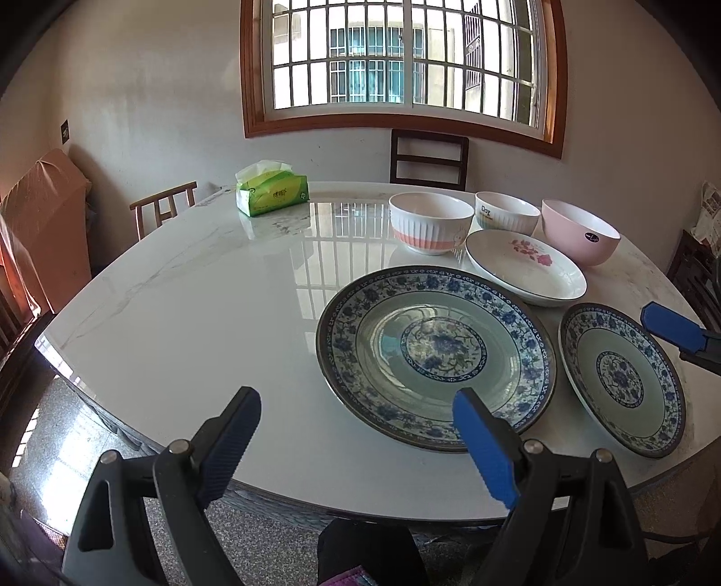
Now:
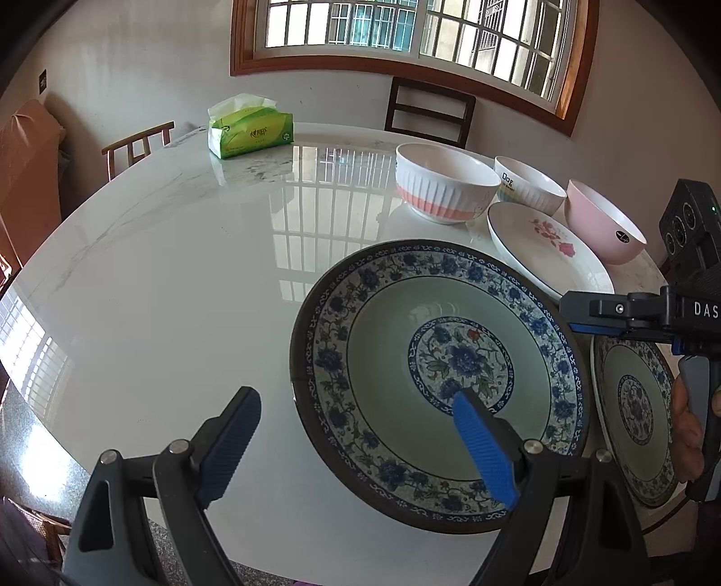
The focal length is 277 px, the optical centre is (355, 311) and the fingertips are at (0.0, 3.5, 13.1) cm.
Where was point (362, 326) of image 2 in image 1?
[367, 326]
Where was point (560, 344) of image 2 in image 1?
[527, 328]
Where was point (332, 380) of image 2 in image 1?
[345, 356]
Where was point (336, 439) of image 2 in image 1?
[347, 388]
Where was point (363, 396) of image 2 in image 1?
[367, 367]
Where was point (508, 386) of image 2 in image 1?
[481, 360]
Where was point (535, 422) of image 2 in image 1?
[507, 384]
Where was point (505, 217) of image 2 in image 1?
[482, 241]
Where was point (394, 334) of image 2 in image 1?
[390, 330]
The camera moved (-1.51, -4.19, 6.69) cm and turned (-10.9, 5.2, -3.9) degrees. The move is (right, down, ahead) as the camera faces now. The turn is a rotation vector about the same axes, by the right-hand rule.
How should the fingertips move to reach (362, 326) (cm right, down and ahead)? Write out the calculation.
Same point in image 1: (367, 326)
Lens distortion: small
Corrected for the turn = (367, 326) rotated by (10.9, -5.2, 3.9) degrees = (343, 273)
Shift in y = 273 - 326 = -53 px
Pixels from centre = 273 - 311 = -38 px
Depth = (focal length × move down - pixels from centre × move ahead) / shift = (277 × (-4.19) - (-38) × 6.69) / (-53) = (-1160.63 - (-254.22)) / (-53) = -906.41 / (-53) = 17.1 cm
Right of the camera = (x - centre x) × depth / focal length = (362 - 355) × 17.1 / 277 = 0.4 cm
Down from the camera = (y - centre y) × depth / focal length = (326 - 311) × 17.1 / 277 = 0.9 cm
Offset = (right, down, depth) - fingertips = (0.4, 0.9, 17.1) - (0.0, 3.5, 13.1) = (0.4, -2.6, 4.0) cm
If I closed now, would that point be between the fingertips? no
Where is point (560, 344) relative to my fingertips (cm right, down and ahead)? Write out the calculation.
Same point in image 1: (527, 328)
Lens distortion: too large to triangulate
Depth ≈ 16.2 cm
Right of the camera ≈ 15.1 cm
Down from the camera ≈ 2.4 cm
Offset = (right, down, depth) - fingertips = (15.1, 2.4, 16.2) - (0.0, 3.5, 13.1) = (15.1, -1.1, 3.1) cm
If I closed now, would that point be between the fingertips? no
